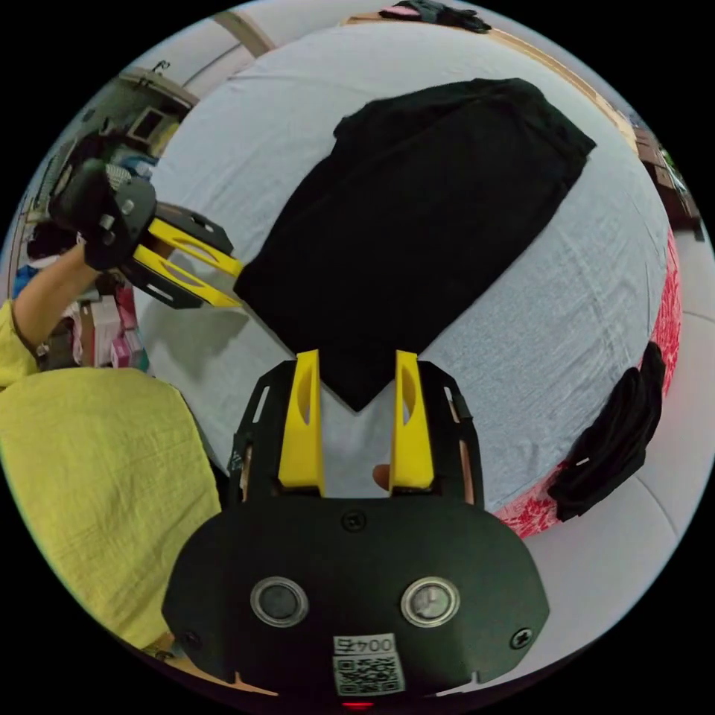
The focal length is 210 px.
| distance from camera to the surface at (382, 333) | 21.6 centimetres |
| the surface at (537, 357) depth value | 20.1 centimetres |
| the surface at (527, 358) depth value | 20.4 centimetres |
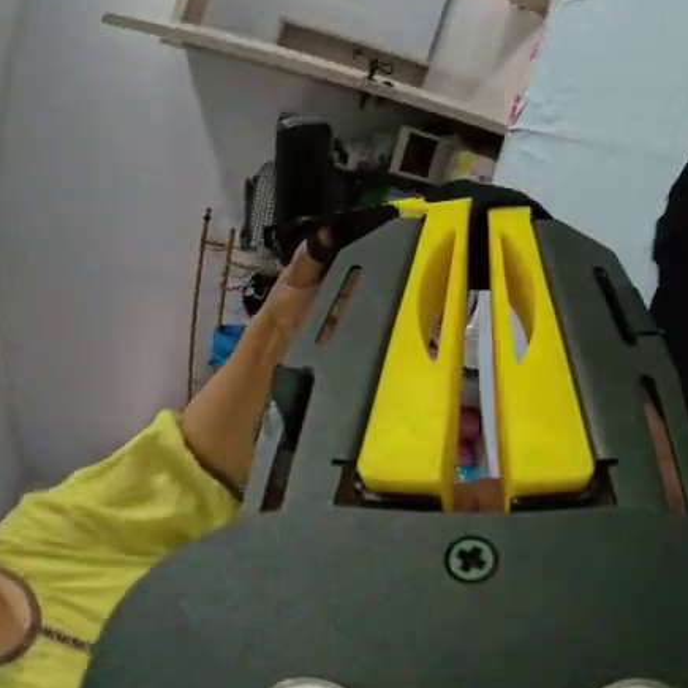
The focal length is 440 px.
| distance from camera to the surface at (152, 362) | 311.9 centimetres |
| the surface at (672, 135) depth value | 35.5 centimetres |
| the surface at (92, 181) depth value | 253.1 centimetres |
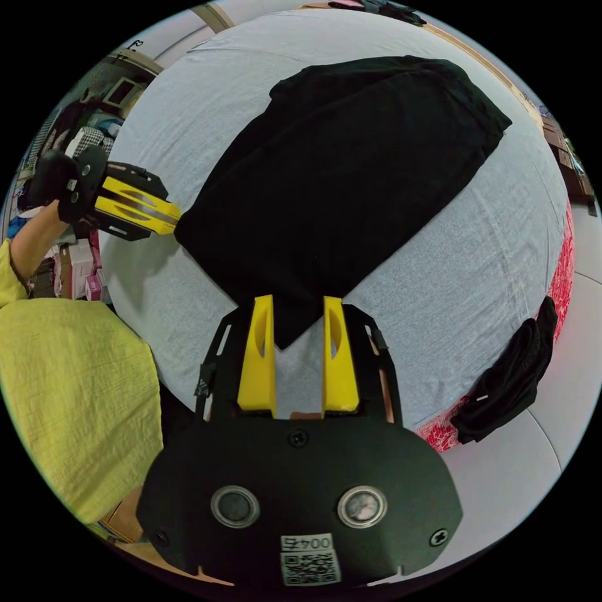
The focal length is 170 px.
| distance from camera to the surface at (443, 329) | 19.8 centimetres |
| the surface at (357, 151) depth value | 14.3 centimetres |
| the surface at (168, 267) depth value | 22.9 centimetres |
